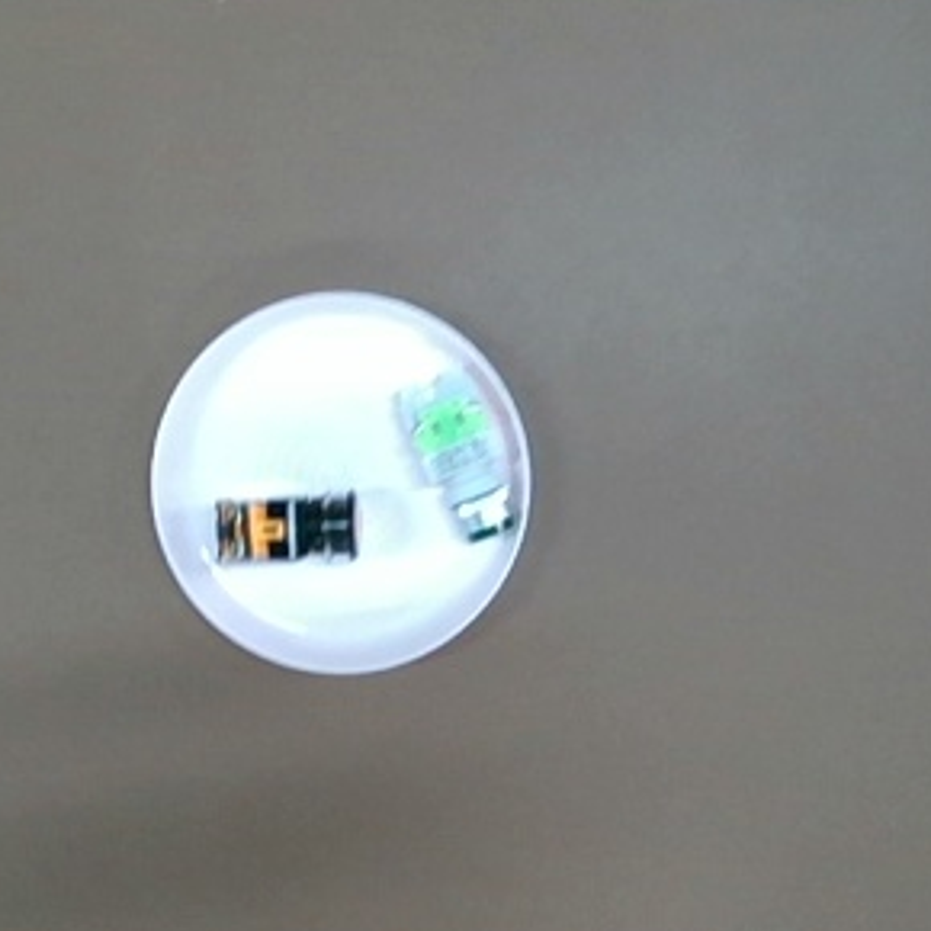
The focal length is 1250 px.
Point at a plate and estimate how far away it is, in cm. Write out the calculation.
Position in the image: (287, 406)
Opposite edges: (340, 293), (340, 672)
Size in pixels = 672 - 293 = 379 px
True size ≈ 18.5 cm
Depth = focal length × true size / size in pixels = 1250 × 18.5 / 379 = 61.0 cm
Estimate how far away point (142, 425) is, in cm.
62.2
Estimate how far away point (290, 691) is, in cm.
62.9
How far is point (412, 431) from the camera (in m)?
0.614
